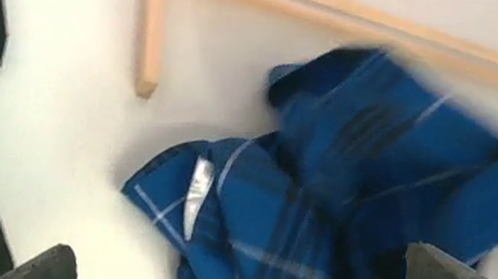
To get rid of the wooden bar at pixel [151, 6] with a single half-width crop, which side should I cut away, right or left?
Left.

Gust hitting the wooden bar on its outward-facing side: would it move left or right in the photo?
Right.

